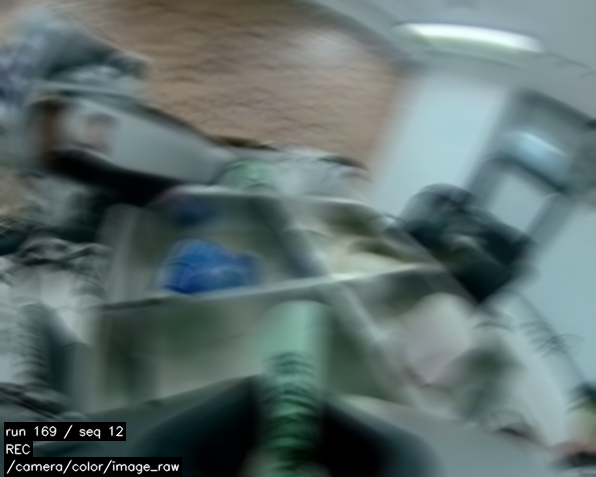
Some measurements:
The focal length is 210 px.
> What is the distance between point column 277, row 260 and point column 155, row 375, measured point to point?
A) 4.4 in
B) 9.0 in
B
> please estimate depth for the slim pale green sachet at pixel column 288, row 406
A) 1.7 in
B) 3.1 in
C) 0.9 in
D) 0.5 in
B
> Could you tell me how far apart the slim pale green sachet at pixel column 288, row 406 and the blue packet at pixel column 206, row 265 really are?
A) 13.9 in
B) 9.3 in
B
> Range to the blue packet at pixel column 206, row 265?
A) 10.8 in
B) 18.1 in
A
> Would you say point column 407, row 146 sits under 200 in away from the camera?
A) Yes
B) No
A
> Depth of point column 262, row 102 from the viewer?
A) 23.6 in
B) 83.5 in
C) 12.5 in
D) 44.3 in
B
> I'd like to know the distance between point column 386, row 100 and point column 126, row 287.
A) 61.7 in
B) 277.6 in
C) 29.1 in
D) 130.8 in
D
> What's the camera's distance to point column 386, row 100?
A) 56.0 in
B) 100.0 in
B
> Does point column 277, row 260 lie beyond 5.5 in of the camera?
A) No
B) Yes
B
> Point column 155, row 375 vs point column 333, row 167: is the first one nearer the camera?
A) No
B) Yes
B
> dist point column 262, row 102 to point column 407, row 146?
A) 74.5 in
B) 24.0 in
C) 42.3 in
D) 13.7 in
A
